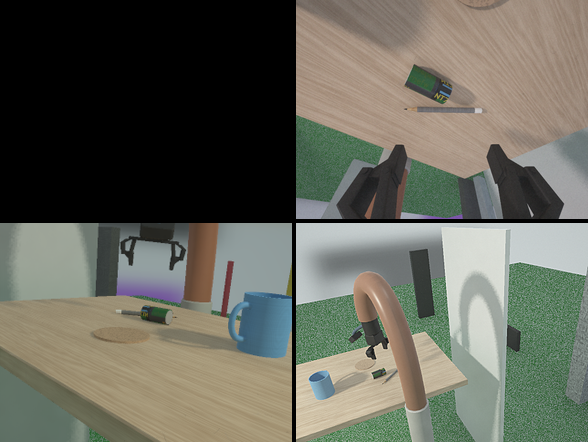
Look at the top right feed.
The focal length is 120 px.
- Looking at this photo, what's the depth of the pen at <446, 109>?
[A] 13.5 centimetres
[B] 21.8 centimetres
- [B] 21.8 centimetres
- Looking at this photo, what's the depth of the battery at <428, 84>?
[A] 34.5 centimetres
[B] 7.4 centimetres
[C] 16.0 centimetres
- [C] 16.0 centimetres
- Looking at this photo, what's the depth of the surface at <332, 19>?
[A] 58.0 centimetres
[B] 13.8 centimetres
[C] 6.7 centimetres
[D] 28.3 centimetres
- [B] 13.8 centimetres
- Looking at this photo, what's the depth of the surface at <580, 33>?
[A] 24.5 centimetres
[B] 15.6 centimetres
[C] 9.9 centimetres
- [B] 15.6 centimetres
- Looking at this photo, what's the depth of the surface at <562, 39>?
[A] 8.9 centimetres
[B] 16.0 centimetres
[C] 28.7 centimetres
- [B] 16.0 centimetres
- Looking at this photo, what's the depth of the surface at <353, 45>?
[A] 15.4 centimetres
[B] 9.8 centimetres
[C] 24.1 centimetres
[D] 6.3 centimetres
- [A] 15.4 centimetres
